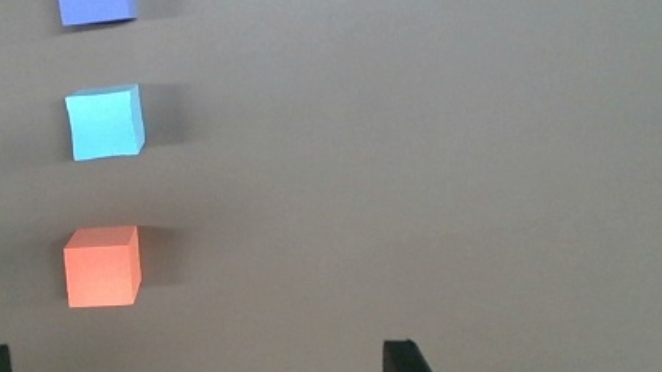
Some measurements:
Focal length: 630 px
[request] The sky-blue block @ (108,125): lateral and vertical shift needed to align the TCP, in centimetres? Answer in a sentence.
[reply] The planar move that aligns the end effector with the sky-blue block @ (108,125) is 10.4 centimetres left and 1.2 centimetres up.
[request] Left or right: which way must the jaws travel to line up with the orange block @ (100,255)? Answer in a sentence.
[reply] To bring the tool in line with the orange block @ (100,255), nudge it left.
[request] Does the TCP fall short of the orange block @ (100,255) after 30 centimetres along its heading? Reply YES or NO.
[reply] YES
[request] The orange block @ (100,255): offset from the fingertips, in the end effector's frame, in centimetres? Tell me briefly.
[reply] It's 11.7 centimetres left, 11.3 centimetres down and 41.9 centimetres forward.
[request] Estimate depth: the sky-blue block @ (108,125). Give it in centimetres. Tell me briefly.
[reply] The depth of the sky-blue block @ (108,125) is 56.5 centimetres.
